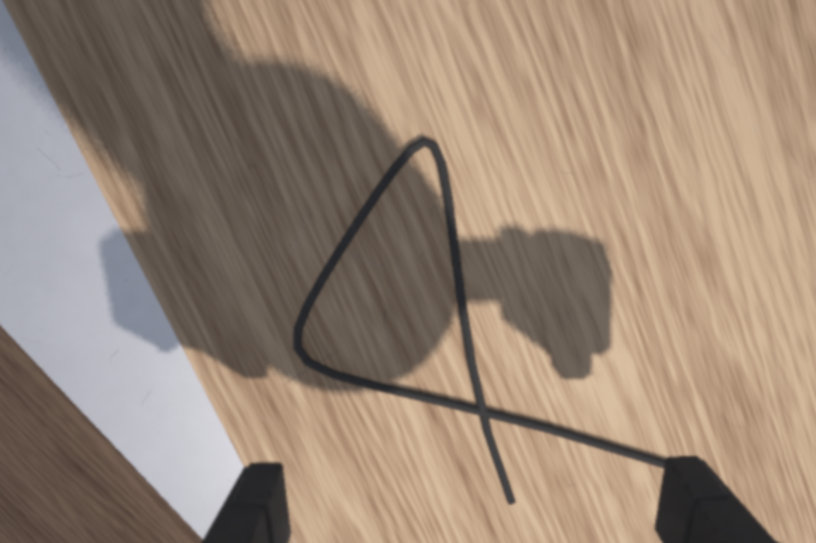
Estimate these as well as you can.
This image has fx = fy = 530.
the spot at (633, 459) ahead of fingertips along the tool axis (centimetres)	5
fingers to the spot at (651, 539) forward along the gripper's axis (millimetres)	46
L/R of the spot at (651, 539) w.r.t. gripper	right
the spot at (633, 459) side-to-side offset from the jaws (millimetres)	right by 68
